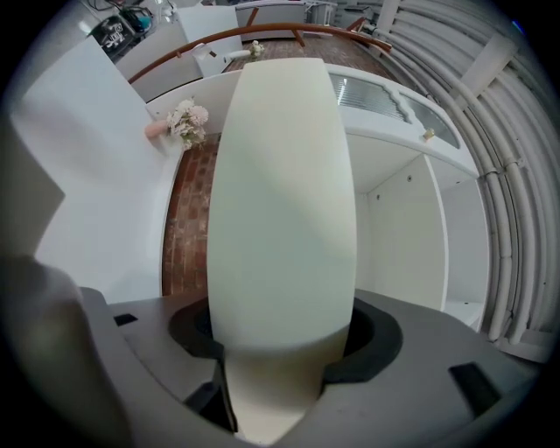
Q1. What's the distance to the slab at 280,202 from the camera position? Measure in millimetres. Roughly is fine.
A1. Around 58 mm

